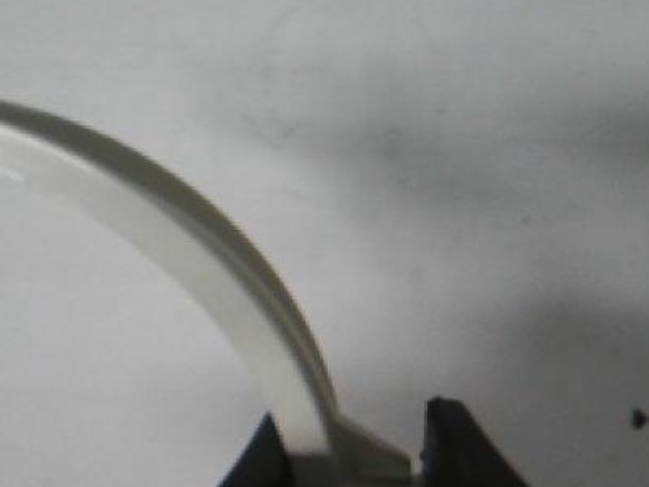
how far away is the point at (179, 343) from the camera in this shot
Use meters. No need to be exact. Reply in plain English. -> The camera sees the point at (179, 343) at a depth of 0.22 meters.
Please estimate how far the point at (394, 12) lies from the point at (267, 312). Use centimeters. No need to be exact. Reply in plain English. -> A straight line from the point at (394, 12) to the point at (267, 312) would be 12 centimeters long.
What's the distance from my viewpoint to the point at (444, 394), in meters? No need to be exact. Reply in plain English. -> The camera is separated from the point at (444, 394) by 0.21 meters.
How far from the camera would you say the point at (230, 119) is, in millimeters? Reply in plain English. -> In camera coordinates, the point at (230, 119) has a depth of 208 millimeters.
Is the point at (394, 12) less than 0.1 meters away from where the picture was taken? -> No
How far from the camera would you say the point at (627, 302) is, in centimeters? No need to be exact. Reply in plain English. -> The camera is separated from the point at (627, 302) by 20 centimeters.
